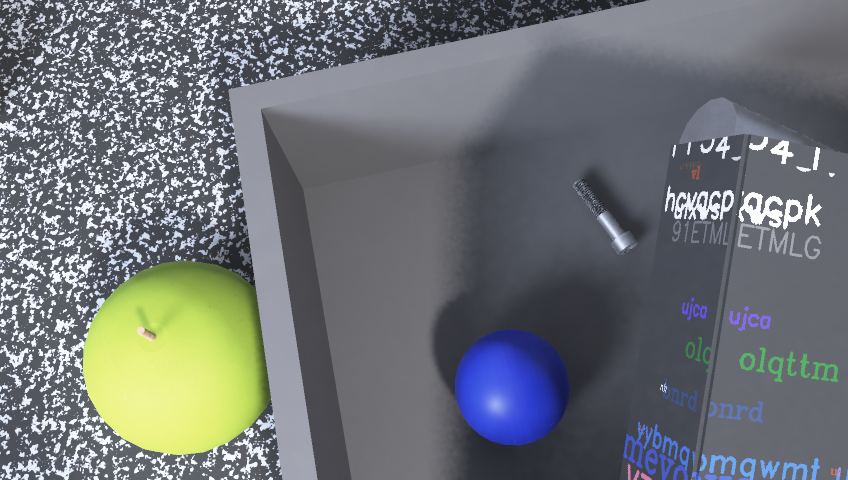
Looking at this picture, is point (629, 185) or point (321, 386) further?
point (629, 185)

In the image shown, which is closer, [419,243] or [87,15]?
[419,243]

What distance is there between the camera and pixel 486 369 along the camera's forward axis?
275 millimetres

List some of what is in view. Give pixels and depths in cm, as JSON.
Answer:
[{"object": "bolt", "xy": [606, 219], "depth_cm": 32.3}]

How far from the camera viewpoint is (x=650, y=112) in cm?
34.2

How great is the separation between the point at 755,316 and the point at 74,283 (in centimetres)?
27.6

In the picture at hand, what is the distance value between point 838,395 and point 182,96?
294 millimetres

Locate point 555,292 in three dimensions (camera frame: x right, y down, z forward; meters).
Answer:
(0.053, 0.021, 0.322)

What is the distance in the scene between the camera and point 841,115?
1.115ft

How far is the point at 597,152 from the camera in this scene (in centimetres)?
34.1

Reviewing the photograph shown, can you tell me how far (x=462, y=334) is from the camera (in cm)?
31.9

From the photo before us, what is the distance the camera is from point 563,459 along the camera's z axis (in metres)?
0.301

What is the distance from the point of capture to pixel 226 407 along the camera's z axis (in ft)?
0.882

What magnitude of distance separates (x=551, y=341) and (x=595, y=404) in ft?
0.095

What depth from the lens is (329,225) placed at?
338 millimetres

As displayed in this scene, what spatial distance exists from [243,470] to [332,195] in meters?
0.117

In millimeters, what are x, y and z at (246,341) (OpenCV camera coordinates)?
(-60, 34, 272)

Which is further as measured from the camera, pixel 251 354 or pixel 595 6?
pixel 595 6
